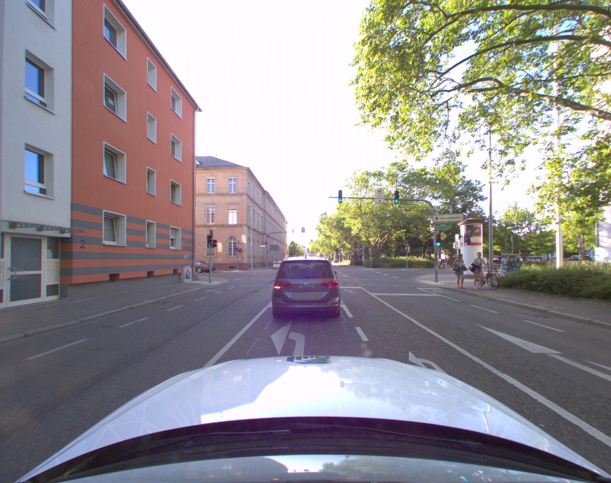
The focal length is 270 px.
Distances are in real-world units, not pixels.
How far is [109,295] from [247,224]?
25467mm

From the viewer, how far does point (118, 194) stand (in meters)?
11.6

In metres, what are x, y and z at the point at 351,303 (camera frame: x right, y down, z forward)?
(1.56, 2.11, 9.03)

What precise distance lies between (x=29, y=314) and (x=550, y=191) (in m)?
20.2

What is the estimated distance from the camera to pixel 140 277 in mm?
12994

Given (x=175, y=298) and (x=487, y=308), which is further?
(x=175, y=298)

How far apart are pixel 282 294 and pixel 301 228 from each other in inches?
1304

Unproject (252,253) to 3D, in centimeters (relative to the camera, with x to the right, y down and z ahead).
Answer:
(-784, 184, 3926)

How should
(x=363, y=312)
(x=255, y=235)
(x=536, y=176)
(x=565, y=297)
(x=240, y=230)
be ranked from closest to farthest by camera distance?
(x=363, y=312) < (x=565, y=297) < (x=536, y=176) < (x=240, y=230) < (x=255, y=235)

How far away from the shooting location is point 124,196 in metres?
11.9

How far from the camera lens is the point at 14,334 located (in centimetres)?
542

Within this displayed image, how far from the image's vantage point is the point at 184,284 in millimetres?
15889

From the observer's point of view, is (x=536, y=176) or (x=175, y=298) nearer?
(x=175, y=298)

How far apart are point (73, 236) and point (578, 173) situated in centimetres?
1958

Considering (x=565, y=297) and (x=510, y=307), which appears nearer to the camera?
(x=510, y=307)

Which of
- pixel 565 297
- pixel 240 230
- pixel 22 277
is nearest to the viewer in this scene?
pixel 22 277

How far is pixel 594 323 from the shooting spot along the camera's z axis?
6.52 meters

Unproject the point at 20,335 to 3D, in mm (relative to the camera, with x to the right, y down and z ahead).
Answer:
(-5869, 1923, 5376)

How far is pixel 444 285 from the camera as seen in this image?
14840 mm

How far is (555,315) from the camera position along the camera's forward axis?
7.58m

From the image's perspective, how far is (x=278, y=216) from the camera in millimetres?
67376

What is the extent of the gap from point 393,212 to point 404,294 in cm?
2662

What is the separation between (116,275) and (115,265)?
51 cm
